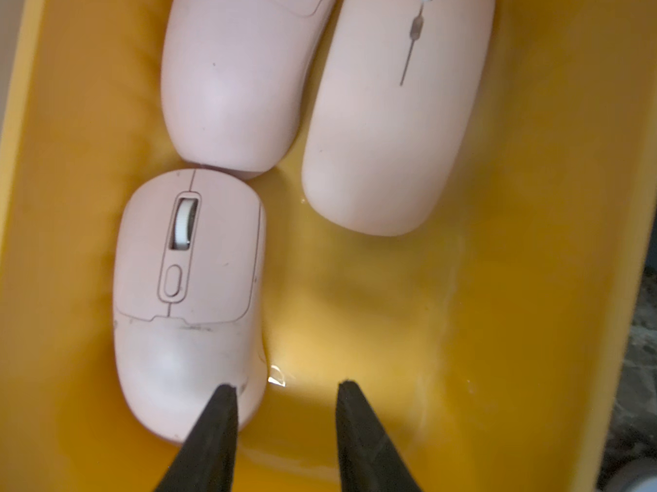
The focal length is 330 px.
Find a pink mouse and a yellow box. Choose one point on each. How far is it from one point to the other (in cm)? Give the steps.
Pink mouse: pixel (192, 227), depth ≈ 11.9 cm
Yellow box: pixel (471, 316), depth ≈ 13.1 cm
Gap across the image ≈ 11.3 cm
Depth gap = 13.1 - 11.9 = 1.2 cm
Straight-line distance = √(gap across the image² + depth gap²) = √(11.3² + 1.2²) = 11.4 cm
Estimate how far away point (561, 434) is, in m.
0.087
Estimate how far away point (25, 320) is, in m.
0.096
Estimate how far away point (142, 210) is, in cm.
12.3
